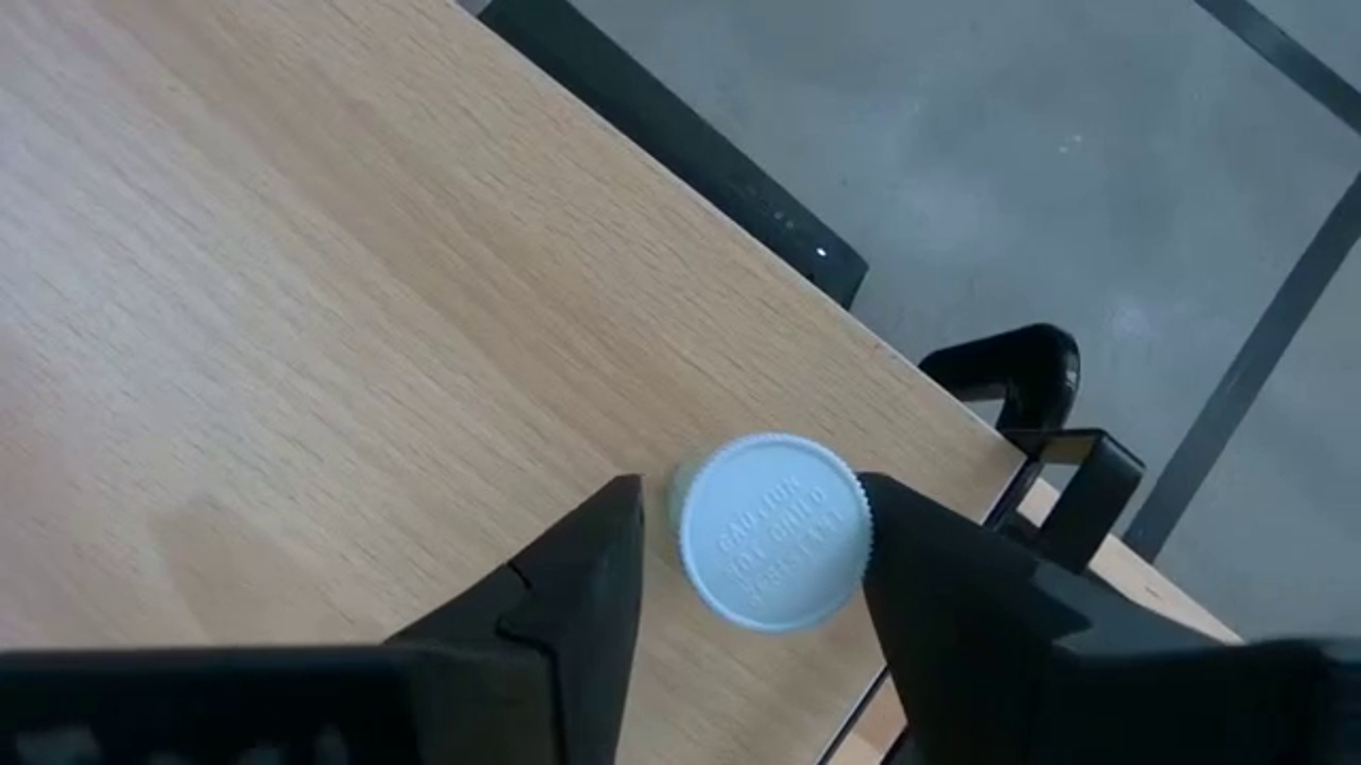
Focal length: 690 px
Give me the depth of the white cap. Tell me briefly.
About 0.087m from the camera.

Can I get the width of the white cap? Tell me briefly.
0.025m

